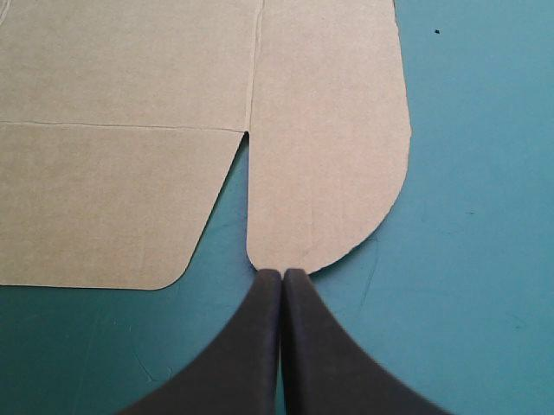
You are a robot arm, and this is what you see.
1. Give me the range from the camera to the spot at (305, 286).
about 0.105 m
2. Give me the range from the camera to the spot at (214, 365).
about 0.073 m
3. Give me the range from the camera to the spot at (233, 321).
about 0.089 m
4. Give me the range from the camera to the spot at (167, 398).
about 0.062 m
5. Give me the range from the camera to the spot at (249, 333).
about 0.084 m
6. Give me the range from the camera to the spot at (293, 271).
about 0.115 m
